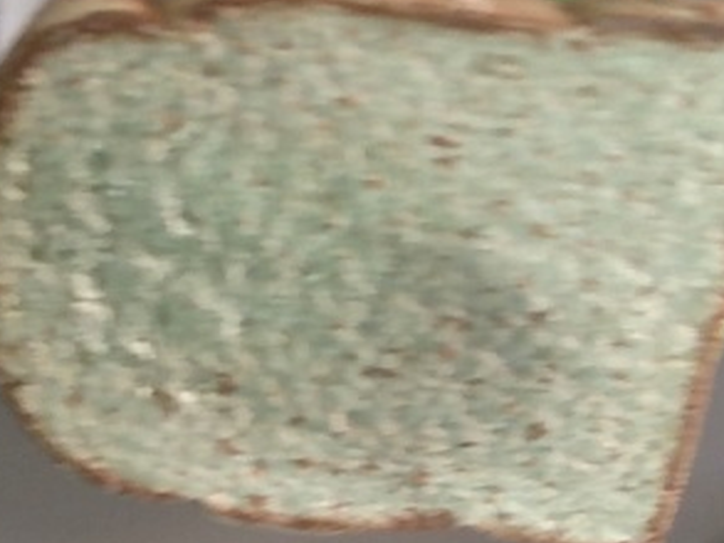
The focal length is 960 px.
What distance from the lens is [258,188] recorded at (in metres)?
0.14

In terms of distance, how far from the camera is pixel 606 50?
5.27 inches

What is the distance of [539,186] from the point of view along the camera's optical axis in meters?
0.14

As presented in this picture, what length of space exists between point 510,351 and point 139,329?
0.198 feet

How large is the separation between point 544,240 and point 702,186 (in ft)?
0.08

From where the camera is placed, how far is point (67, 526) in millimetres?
301

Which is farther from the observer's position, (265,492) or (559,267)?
(265,492)

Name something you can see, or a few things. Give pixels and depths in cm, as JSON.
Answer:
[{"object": "top slice", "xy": [391, 272], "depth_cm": 14.9}]

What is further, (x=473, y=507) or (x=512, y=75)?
(x=473, y=507)

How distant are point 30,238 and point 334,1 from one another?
58mm

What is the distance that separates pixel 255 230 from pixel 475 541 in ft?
0.80

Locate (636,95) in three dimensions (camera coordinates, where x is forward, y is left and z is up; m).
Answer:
(0.137, -0.038, 0.025)

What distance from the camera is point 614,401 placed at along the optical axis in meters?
0.17

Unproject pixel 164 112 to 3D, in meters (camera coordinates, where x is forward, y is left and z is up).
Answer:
(0.132, 0.028, 0.022)

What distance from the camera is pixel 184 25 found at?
0.415 feet

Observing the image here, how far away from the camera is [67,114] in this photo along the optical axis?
131 millimetres

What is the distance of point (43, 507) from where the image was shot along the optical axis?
0.958 feet

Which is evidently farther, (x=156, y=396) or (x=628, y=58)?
(x=156, y=396)
